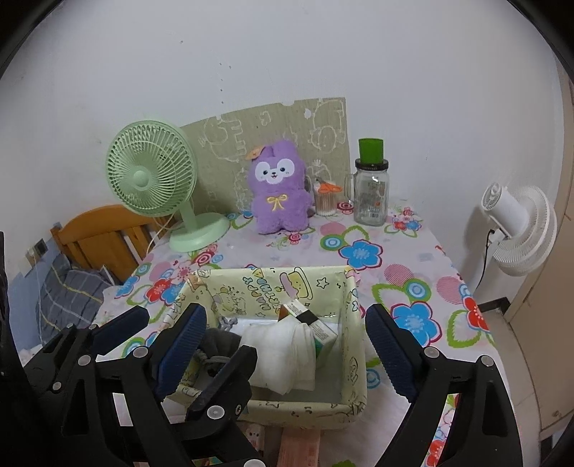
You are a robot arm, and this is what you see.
* **the purple plush toy span across:** 119 mm
* **the folded white cloth depth:** 185 mm
* **camera range to the purple plush toy:** 460 mm
* **farthest of the yellow cartoon-print box and the grey drawstring pouch:** The grey drawstring pouch
* **camera range to the green desk fan:** 352 mm
